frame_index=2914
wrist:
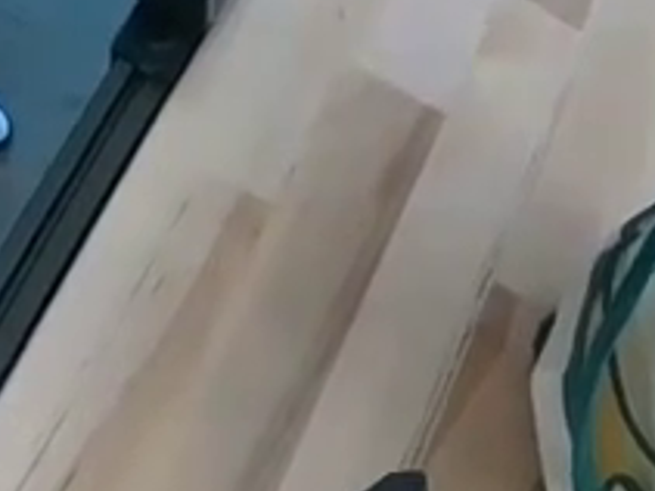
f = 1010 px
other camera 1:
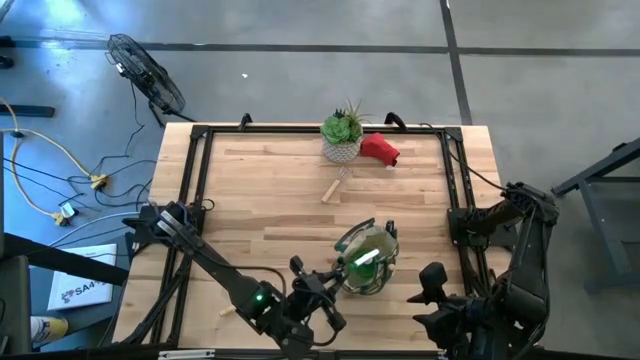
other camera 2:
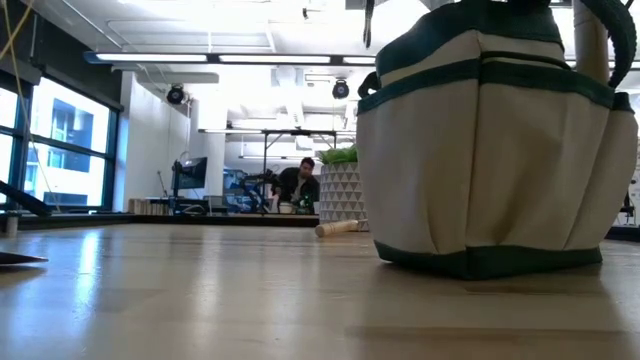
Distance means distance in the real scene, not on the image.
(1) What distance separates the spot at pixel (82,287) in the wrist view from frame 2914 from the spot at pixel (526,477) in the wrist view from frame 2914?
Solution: 175 millimeters
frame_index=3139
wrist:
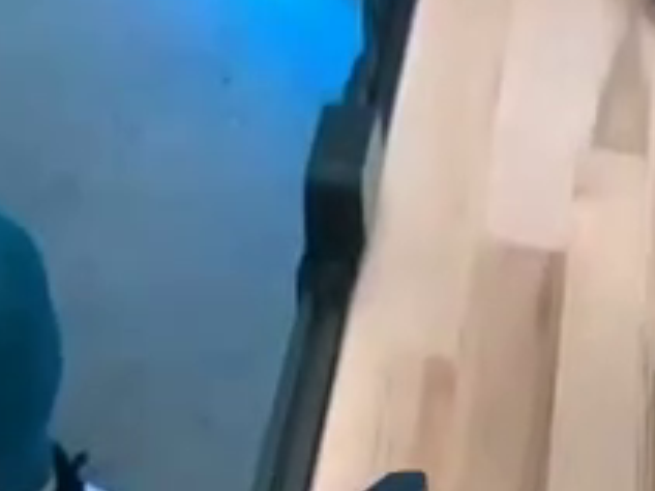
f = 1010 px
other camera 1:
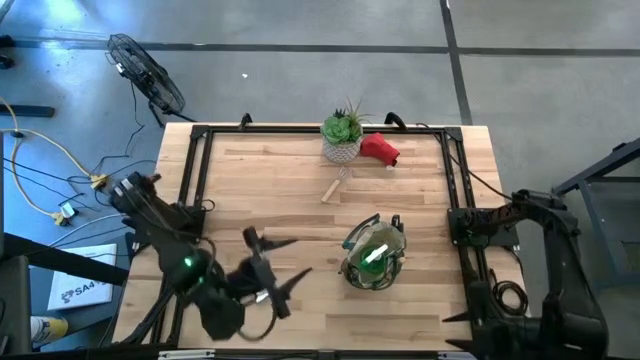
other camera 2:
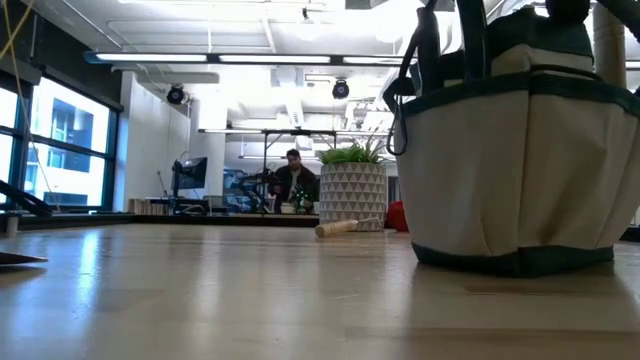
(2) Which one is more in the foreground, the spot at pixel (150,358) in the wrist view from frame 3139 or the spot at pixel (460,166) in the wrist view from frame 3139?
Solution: the spot at pixel (460,166) in the wrist view from frame 3139
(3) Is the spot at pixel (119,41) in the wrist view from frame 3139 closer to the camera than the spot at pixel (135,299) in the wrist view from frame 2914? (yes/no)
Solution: no
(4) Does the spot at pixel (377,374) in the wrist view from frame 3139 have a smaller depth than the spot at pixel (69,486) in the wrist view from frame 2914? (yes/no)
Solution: no
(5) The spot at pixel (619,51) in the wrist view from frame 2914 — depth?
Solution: 444 millimeters
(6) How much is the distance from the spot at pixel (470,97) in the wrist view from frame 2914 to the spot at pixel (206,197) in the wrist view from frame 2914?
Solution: 117 millimeters
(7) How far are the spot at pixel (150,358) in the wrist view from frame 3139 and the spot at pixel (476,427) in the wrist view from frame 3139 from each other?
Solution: 988 millimeters
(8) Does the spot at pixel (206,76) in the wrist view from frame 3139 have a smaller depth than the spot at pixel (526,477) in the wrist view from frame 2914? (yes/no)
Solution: no
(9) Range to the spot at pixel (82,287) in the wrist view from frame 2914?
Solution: 365 millimeters
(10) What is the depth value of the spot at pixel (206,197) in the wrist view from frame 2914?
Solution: 384 millimeters
